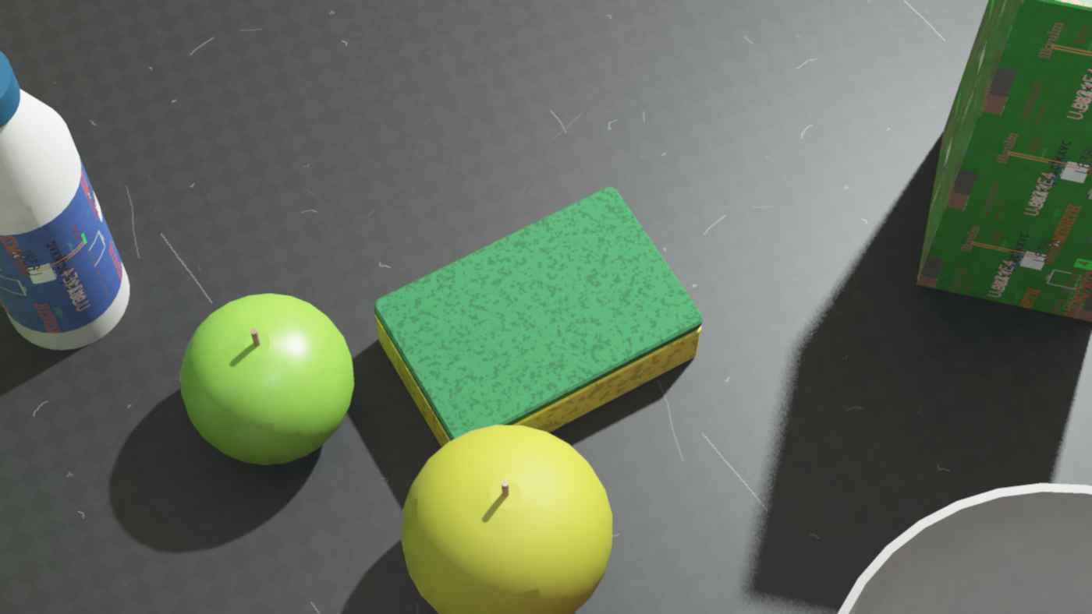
Can you tell how far the sponge at pixel (540,322) is from the camera? No need to be exact.
Answer:
73 centimetres
Is the sponge at pixel (540,322) more than 3.2 centimetres wide, edge to edge? Yes or no?
Answer:
yes
What's the span of the sponge at pixel (540,322) along its longest direction? No need to be exact.
Answer:
11 centimetres
